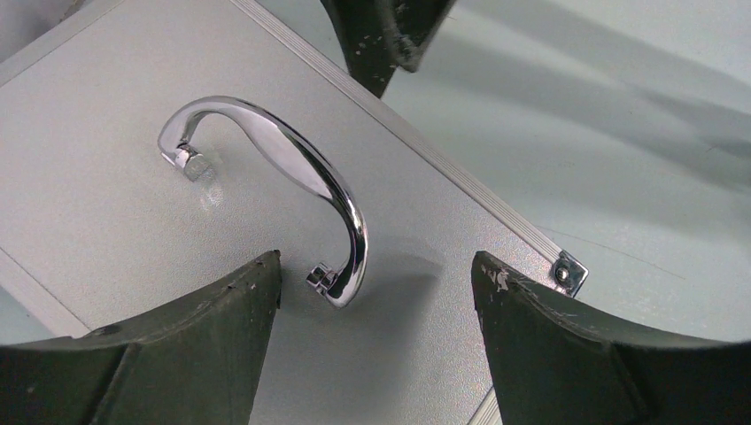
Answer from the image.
### hmm, the curved chrome handle... left of my hand or right?
Looks like left.

### How far does the hand need to go straight ahead to be even with the curved chrome handle?
It's 1.0cm.

